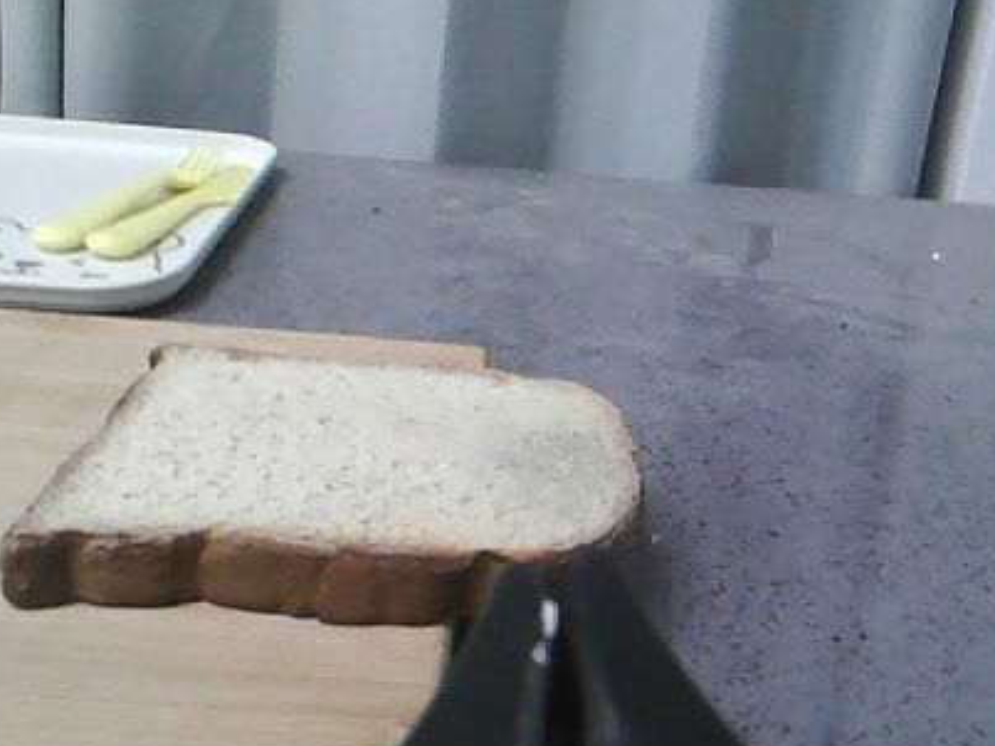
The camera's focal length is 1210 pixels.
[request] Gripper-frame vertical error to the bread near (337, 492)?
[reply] Move 69 mm down.
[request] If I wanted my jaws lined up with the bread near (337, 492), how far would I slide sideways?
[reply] Estimate: 53 mm to the left.
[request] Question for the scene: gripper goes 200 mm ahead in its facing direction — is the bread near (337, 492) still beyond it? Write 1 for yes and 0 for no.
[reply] 0
